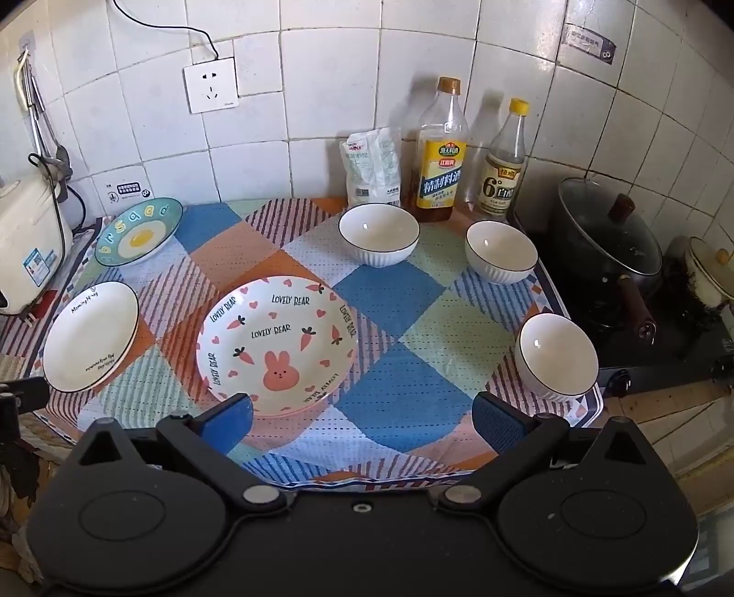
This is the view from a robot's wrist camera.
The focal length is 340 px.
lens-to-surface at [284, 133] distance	20.6 inches
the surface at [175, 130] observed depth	19.0 inches
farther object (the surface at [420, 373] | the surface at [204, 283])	the surface at [204, 283]
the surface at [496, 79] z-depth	17.2 inches
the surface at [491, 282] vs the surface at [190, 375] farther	the surface at [491, 282]
